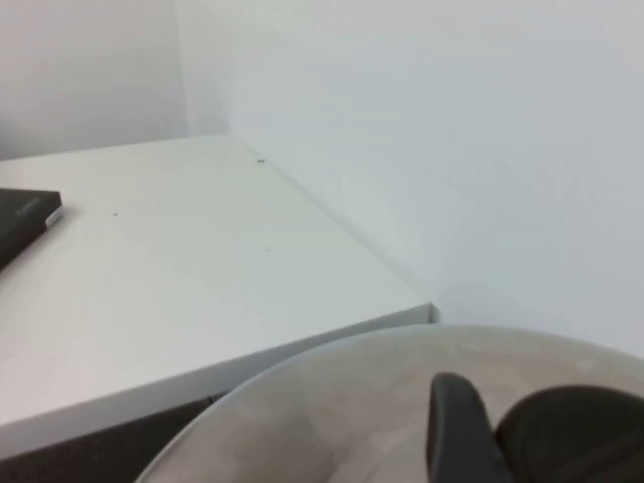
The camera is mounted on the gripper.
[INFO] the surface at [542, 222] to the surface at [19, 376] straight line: 44.6 centimetres
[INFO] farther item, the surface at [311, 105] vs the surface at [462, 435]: the surface at [311, 105]
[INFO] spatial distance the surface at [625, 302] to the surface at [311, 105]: 47.3 centimetres
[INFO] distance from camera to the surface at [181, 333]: 57.8 centimetres
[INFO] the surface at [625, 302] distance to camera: 41.0 centimetres
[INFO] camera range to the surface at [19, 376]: 52.4 centimetres
